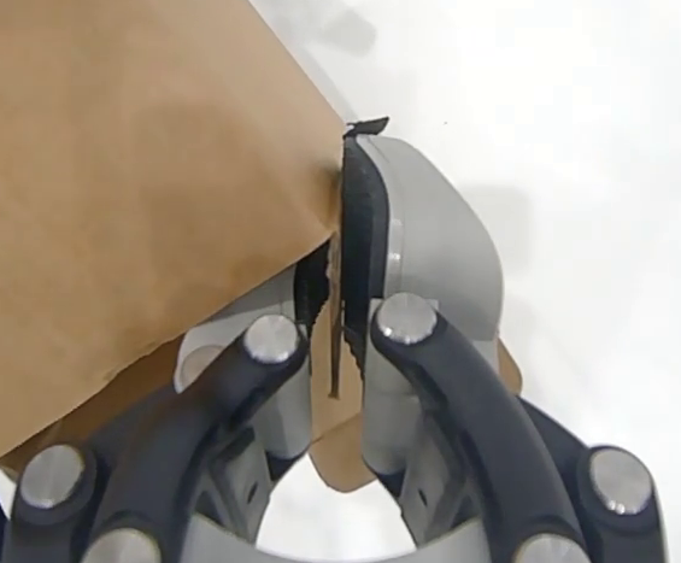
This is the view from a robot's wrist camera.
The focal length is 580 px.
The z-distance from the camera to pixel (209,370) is eight centimetres.
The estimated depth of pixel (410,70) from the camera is twenty-four centimetres.
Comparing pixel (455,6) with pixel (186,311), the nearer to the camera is pixel (186,311).
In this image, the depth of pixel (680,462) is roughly twenty-five centimetres.
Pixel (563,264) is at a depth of twenty-four centimetres.
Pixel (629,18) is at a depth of twenty-one centimetres.
